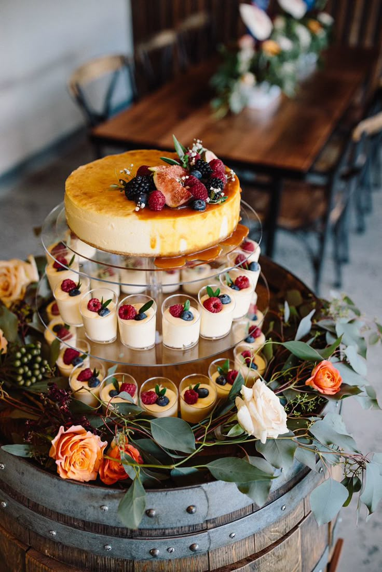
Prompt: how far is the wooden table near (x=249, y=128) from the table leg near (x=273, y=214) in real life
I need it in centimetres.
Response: ~50.2 centimetres

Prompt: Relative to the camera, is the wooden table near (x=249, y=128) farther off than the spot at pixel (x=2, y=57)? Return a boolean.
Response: false

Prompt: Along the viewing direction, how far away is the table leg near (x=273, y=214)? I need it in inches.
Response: Somewhere near 144.0 inches.

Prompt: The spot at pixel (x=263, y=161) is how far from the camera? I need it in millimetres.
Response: 3510 millimetres, roughly.

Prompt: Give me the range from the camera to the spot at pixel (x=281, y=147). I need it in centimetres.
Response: That's 367.4 centimetres.

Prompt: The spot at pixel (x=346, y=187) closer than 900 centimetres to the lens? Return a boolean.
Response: true

